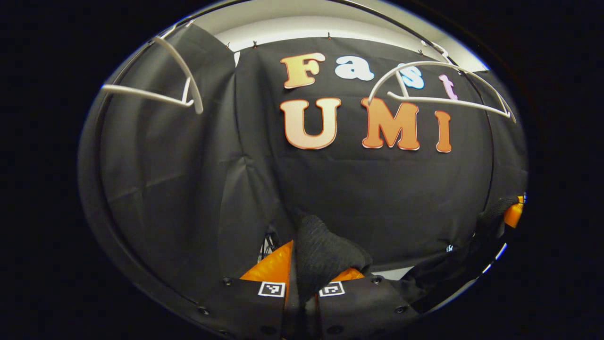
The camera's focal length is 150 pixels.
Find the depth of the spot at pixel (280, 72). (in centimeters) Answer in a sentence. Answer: The spot at pixel (280, 72) has a depth from the camera of 76.1 centimeters.
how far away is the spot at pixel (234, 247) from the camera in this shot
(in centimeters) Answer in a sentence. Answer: Along the camera's viewing axis, the spot at pixel (234, 247) is 71.9 centimeters out.
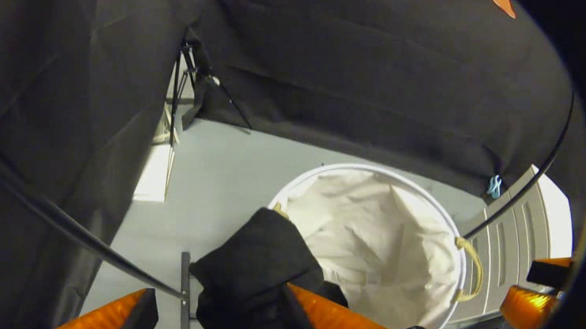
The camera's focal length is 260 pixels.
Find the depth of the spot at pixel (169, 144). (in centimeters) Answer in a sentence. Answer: The spot at pixel (169, 144) has a depth from the camera of 92.4 centimeters.
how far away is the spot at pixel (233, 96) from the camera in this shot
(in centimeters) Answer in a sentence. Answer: Along the camera's viewing axis, the spot at pixel (233, 96) is 102.9 centimeters out.
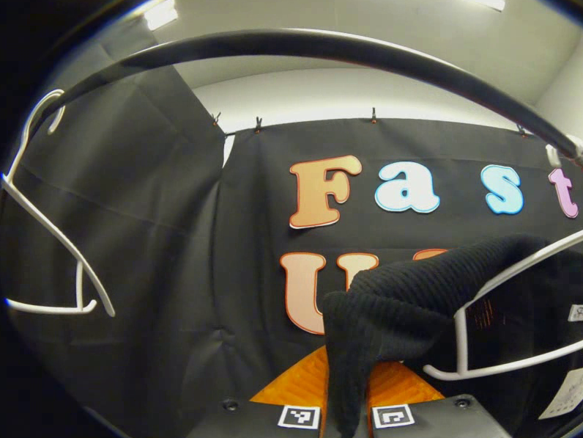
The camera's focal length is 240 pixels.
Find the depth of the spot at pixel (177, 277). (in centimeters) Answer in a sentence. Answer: The spot at pixel (177, 277) has a depth from the camera of 73.1 centimeters.
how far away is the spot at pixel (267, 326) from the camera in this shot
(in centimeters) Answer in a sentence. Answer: Along the camera's viewing axis, the spot at pixel (267, 326) is 82.5 centimeters out.
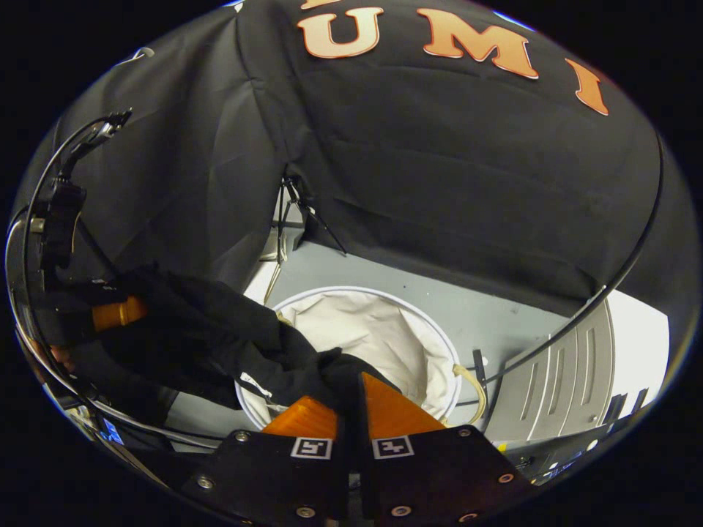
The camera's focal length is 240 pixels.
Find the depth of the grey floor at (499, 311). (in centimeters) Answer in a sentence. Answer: The grey floor at (499, 311) has a depth from the camera of 85.9 centimeters.
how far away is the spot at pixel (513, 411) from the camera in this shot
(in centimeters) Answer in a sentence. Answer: Along the camera's viewing axis, the spot at pixel (513, 411) is 45.3 centimeters out.
